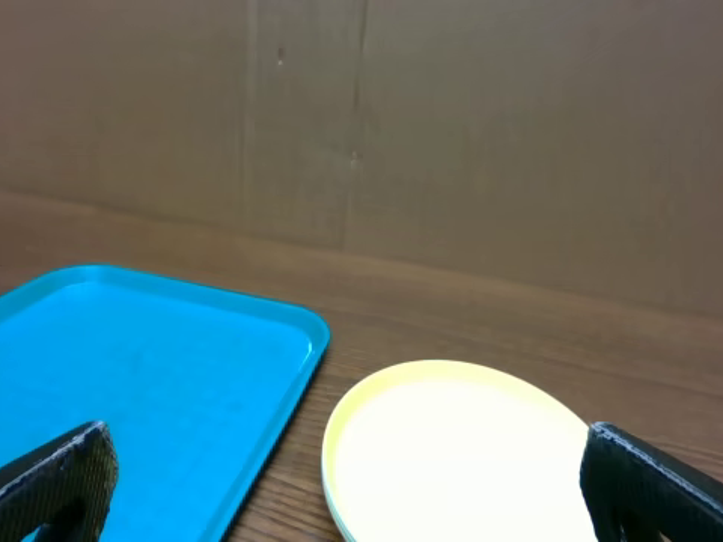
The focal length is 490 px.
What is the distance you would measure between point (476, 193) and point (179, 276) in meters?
0.360

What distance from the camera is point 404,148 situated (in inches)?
23.20

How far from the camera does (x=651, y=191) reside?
54.9 centimetres

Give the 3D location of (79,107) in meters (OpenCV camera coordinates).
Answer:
(-0.397, -0.229, 0.668)

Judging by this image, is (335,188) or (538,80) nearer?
(538,80)

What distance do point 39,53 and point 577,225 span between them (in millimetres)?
741

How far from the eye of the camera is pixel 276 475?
1.028 ft

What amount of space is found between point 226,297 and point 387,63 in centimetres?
31.8

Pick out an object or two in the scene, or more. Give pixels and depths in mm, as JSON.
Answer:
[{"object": "plain brown cardboard wall", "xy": [473, 136], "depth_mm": 567}]

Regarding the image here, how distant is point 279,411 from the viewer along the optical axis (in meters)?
0.358

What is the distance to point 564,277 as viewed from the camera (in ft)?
1.990

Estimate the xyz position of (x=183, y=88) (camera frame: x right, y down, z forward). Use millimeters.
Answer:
(-231, -237, 622)

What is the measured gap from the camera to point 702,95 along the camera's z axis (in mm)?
504

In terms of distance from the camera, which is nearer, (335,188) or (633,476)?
(633,476)

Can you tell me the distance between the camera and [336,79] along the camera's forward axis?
57.6cm

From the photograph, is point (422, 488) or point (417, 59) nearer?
point (422, 488)

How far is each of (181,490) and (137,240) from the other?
0.417 metres

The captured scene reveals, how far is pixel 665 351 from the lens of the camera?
501mm
